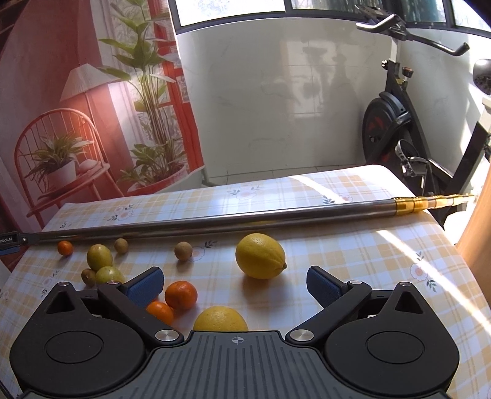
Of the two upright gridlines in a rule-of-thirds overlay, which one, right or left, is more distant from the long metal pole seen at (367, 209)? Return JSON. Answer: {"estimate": "left"}
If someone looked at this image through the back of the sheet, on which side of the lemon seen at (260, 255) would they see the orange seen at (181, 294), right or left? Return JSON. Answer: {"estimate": "right"}
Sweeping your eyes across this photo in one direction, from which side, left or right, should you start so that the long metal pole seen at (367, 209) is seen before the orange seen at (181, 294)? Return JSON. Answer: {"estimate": "right"}
